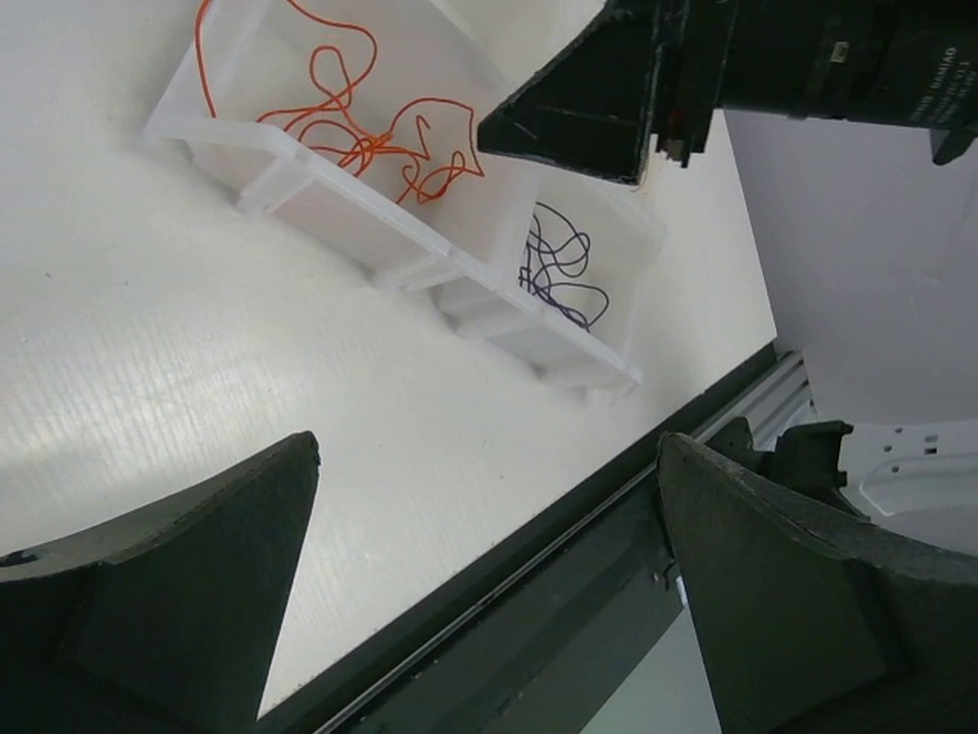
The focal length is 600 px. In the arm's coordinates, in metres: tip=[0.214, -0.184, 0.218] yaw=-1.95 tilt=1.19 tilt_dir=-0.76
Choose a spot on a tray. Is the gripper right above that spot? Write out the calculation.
Tray: at (304, 175)
Spot straight below the gripper: (209, 457)
Gap right in the image ≈ 0.008 m
Gap up in the image ≈ 0.126 m
Image right, in the arm's axes = (cos(yaw), sin(yaw)) = (cos(-1.95), sin(-1.95)) = (-0.370, -0.929)
Image up, in the arm's axes = (-sin(yaw), cos(yaw)) = (0.929, -0.370)
Move = gap right · image right + gap up · image up = 0.008 · (-0.370, -0.929) + 0.126 · (0.929, -0.370) = (0.114, -0.054) m
Target = tip + move = (0.214, -0.184) + (0.114, -0.054) = (0.328, -0.238) m
Length of the move = √(0.114² + (-0.054)²) = 0.126 m
Lined up (within 0.02 m)? 0.126 ≥ 0.02, so no
